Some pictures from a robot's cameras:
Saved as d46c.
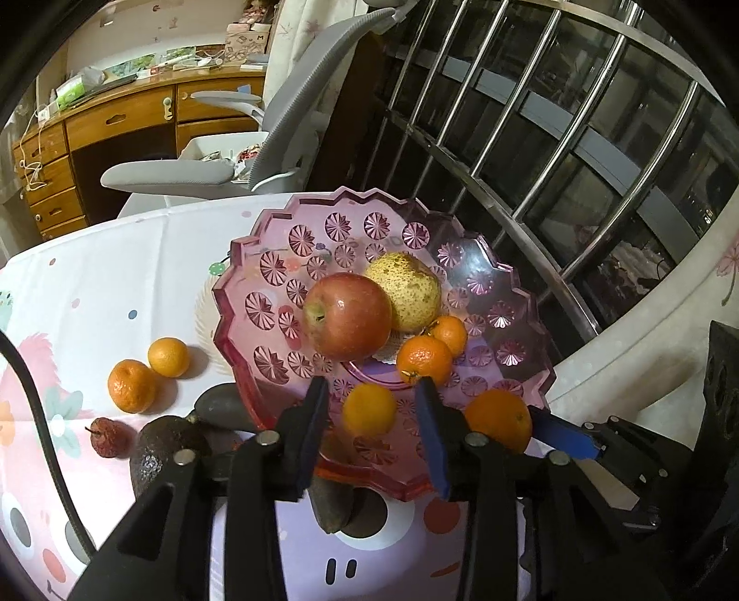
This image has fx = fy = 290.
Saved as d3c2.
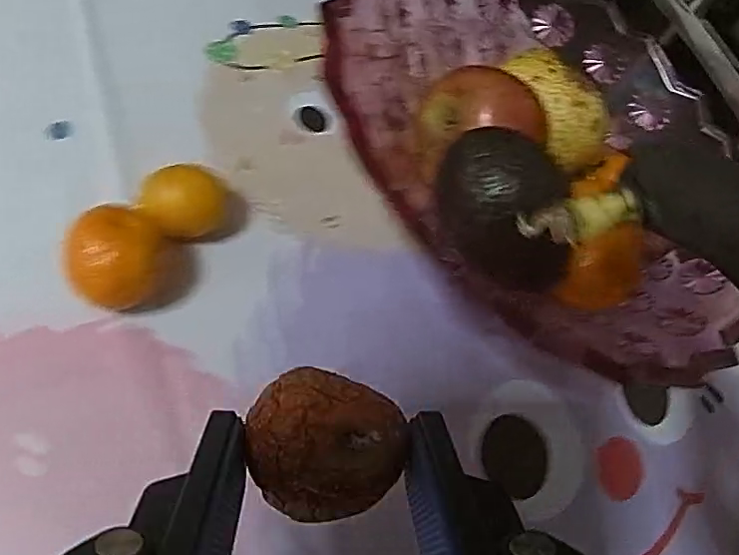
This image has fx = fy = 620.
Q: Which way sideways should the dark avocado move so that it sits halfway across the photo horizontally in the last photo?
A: left
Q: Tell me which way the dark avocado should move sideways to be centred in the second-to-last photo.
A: right
